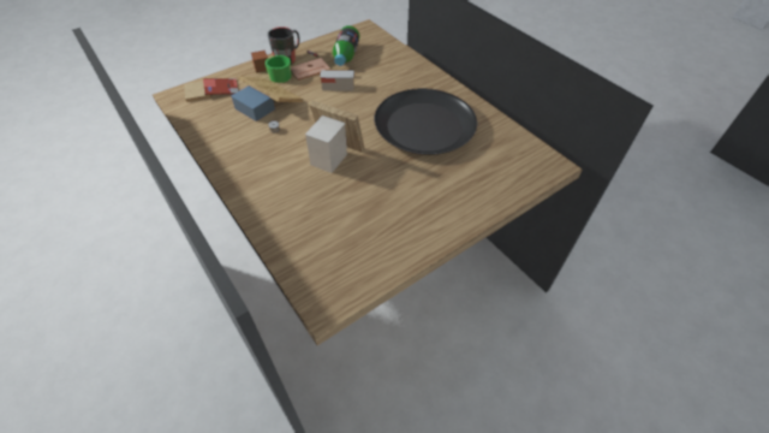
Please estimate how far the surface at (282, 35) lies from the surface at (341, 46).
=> 7.4 inches
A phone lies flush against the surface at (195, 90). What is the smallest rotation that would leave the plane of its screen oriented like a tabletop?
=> 1 degree
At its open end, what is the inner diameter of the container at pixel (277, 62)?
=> 2.5 inches
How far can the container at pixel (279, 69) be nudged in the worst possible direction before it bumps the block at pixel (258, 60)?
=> 0.5 inches
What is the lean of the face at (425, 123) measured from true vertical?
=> 90 degrees
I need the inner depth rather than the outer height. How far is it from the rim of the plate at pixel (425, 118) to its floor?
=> 0.9 inches
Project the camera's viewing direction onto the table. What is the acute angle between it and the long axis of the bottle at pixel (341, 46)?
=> 8 degrees
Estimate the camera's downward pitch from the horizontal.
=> 50 degrees
